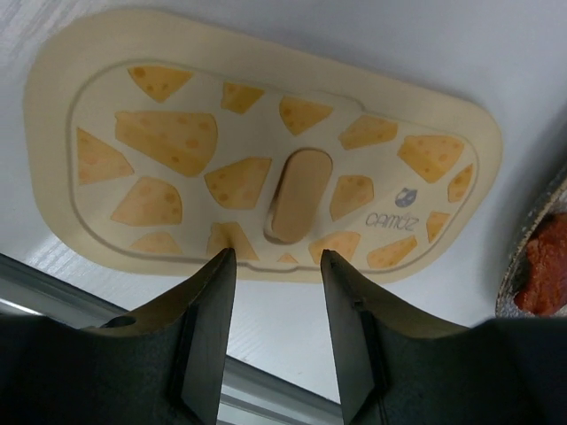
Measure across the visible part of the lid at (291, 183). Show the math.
Physical size ~ 18.5 cm
Endpoints: (25, 107), (458, 232)
Size in pixels = sqrt((458 - 25)**2 + (232 - 107)**2) = 451 px
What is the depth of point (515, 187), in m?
0.175
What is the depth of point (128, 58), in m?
0.097
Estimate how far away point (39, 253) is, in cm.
14.2
